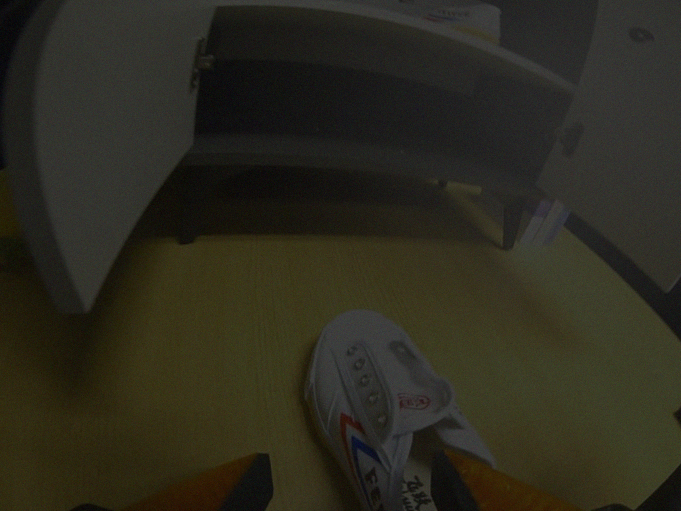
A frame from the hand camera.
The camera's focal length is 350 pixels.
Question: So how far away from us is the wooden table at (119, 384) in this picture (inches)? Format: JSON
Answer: {"estimate_in": 7.6}

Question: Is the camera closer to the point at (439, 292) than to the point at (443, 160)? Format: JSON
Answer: {"estimate": true}

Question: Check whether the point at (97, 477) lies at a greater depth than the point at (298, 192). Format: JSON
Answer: {"estimate": false}

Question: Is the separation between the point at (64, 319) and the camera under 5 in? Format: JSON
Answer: {"estimate": false}

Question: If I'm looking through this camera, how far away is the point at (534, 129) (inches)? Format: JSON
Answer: {"estimate_in": 16.9}

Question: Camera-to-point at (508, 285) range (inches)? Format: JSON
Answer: {"estimate_in": 15.8}

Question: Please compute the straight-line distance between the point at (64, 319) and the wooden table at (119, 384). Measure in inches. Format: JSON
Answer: {"estimate_in": 4.1}

